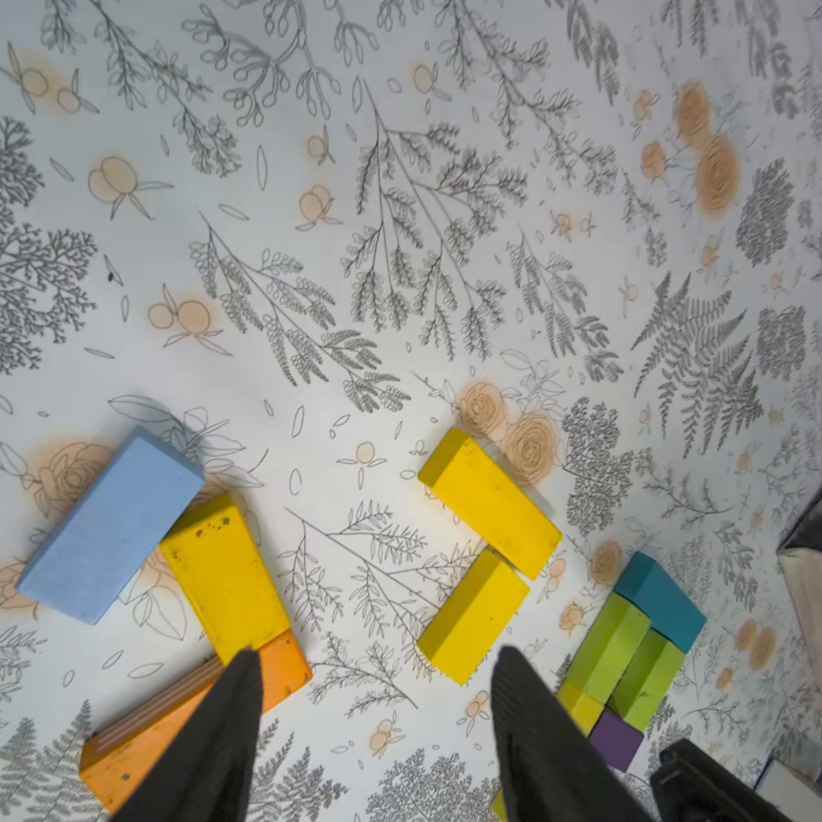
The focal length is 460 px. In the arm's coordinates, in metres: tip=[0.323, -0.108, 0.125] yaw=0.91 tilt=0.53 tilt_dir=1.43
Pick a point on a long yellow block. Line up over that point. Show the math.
Long yellow block: pixel (209, 549)
Where the gripper would land: (249, 485)
Error right in the image ≈ -0.019 m
Error up in the image ≈ -0.016 m
Image right, in the arm's axes = (cos(yaw), sin(yaw)) = (cos(0.91), sin(0.91)) = (0.614, 0.790)
Image up, in the arm's axes = (-sin(yaw), cos(yaw)) = (-0.790, 0.614)
Move = error right · image right + error up · image up = -0.019 · (0.614, 0.790) + (-0.016) · (-0.790, 0.614) = (0.001, -0.025) m
New position = tip + move = (0.323, -0.108) + (0.001, -0.025) = (0.324, -0.133) m
Distance to move = √(0.001² + (-0.025)²) = 0.025 m
Lined up before the move (within 0.02 m)? 0.025 ≥ 0.02, so no
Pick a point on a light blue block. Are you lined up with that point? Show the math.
Light blue block: pixel (96, 549)
Where the gripper would land: (249, 485)
Error right in the image ≈ -0.055 m
Error up in the image ≈ -0.007 m
Image right, in the arm's axes = (cos(yaw), sin(yaw)) = (cos(0.91), sin(0.91)) = (0.614, 0.790)
Image up, in the arm's axes = (-sin(yaw), cos(yaw)) = (-0.790, 0.614)
Move = error right · image right + error up · image up = -0.055 · (0.614, 0.790) + (-0.007) · (-0.790, 0.614) = (-0.028, -0.048) m
New position = tip + move = (0.323, -0.108) + (-0.028, -0.048) = (0.295, -0.156) m
Distance to move = √((-0.028)² + (-0.048)²) = 0.056 m
Lined up (within 0.02 m)? 0.056 ≥ 0.02, so no
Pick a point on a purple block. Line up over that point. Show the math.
Purple block: pixel (616, 738)
Where the gripper would land: (249, 485)
Error right in the image ≈ 0.229 m
Error up in the image ≈ -0.201 m
Image right, in the arm's axes = (cos(yaw), sin(yaw)) = (cos(0.91), sin(0.91)) = (0.614, 0.790)
Image up, in the arm's axes = (-sin(yaw), cos(yaw)) = (-0.790, 0.614)
Move = error right · image right + error up · image up = 0.229 · (0.614, 0.790) + (-0.201) · (-0.790, 0.614) = (0.299, 0.057) m
New position = tip + move = (0.323, -0.108) + (0.299, 0.057) = (0.622, -0.051) m
Distance to move = √(0.299² + 0.057²) = 0.304 m
Lined up before the move (within 0.02 m)? 0.304 ≥ 0.02, so no
